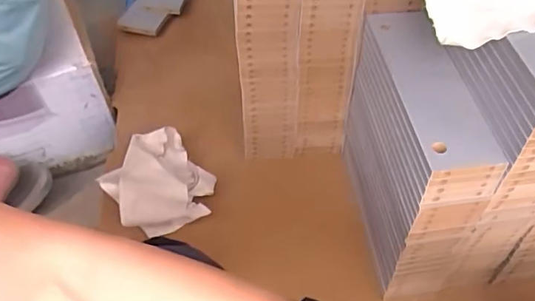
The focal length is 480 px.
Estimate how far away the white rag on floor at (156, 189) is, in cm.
74.8
